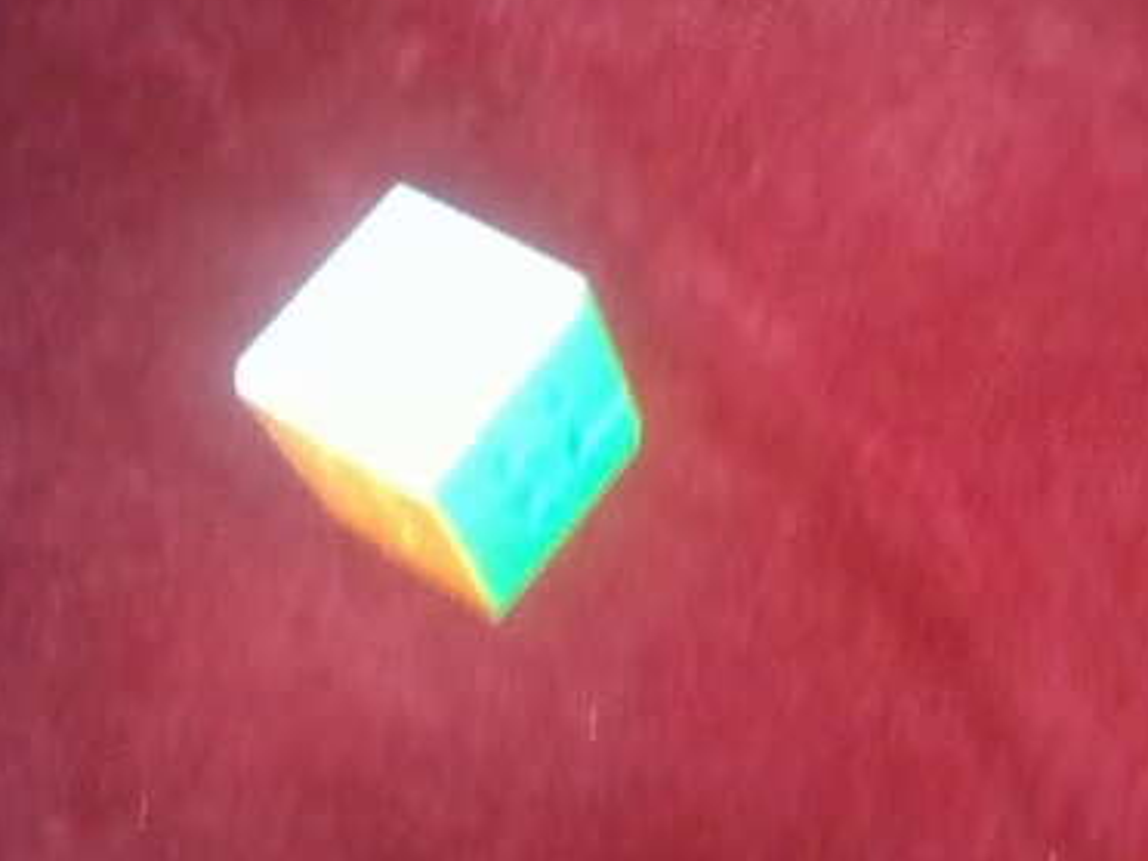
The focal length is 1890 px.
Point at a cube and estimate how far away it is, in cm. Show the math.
Location: (439, 399)
Opposite edges: (315, 275), (595, 508)
Span in the image = sqrt((595 - 315)^2 + (508 - 275)^2) = 364 px
True span ≈ 8.0 cm
Depth = focal length * true span / span in the image = 1890 * 8.0 / 364 = 41.5 cm
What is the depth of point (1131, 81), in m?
0.475
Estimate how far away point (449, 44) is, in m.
0.517
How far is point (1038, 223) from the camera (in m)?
0.458
